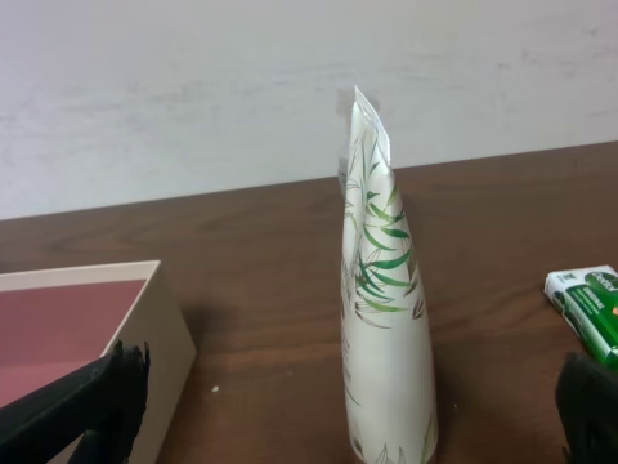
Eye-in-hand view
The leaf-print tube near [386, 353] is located 3.4 inches from the end effector's fingertips.
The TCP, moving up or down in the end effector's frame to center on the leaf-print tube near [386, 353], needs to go 2.0 inches down.
